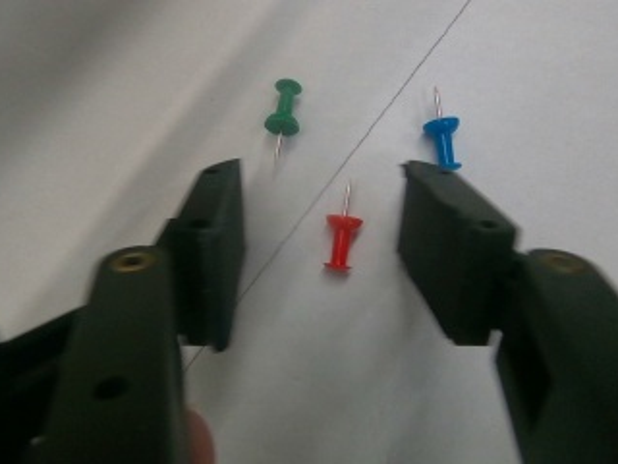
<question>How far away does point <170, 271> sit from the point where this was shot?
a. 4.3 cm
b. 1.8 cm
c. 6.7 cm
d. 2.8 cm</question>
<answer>c.</answer>
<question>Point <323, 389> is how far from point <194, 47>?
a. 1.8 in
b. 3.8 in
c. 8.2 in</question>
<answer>b.</answer>
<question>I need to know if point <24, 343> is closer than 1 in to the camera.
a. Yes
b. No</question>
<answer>b.</answer>
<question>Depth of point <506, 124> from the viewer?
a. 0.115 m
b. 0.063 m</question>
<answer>a.</answer>
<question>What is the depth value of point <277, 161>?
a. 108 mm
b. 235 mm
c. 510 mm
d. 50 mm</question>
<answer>a.</answer>
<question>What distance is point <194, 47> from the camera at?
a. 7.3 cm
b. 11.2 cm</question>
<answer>b.</answer>
